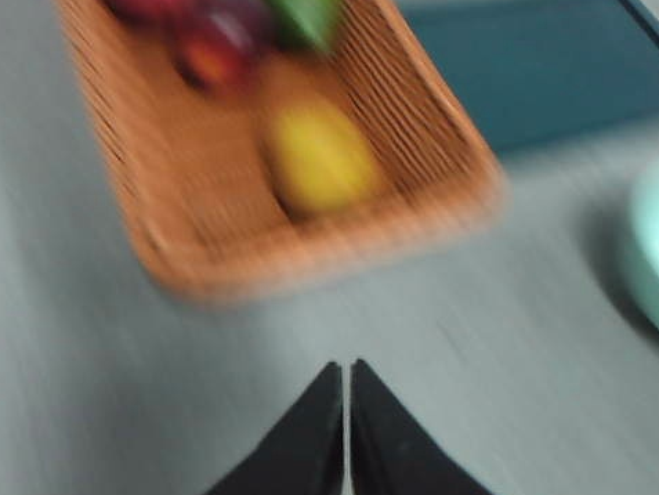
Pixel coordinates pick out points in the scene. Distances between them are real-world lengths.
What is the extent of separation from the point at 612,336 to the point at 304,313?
0.181m

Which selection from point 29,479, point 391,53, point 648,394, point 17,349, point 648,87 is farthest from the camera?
point 648,87

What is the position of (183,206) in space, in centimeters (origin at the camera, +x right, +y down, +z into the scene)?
(-8.2, -2.3, 35.5)

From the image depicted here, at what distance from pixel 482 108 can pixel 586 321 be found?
0.170 meters

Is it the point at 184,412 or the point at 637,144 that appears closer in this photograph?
the point at 184,412

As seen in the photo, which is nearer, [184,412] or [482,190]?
[184,412]

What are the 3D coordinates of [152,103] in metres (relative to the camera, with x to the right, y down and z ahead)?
(-0.110, -0.090, 0.394)

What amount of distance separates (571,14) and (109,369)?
45.5 centimetres

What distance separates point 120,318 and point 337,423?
25.2 cm

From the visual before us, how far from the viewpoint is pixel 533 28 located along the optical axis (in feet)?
1.661

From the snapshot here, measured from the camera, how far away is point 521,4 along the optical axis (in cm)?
52.1

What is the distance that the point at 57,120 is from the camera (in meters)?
0.391

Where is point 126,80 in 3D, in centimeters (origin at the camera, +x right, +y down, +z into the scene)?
(-11.6, -9.5, 36.0)

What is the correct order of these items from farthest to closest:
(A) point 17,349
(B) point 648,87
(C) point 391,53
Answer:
(B) point 648,87
(C) point 391,53
(A) point 17,349

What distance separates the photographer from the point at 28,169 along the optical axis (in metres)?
0.370

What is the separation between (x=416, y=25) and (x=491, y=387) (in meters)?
0.292

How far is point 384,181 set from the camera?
392 millimetres

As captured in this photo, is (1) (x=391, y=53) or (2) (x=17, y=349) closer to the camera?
(2) (x=17, y=349)

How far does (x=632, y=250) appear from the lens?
364 mm

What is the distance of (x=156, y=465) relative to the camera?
11.56 inches

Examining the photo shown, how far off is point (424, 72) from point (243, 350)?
0.191 metres

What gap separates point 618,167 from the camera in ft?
1.440

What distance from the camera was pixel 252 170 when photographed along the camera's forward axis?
1.247 ft
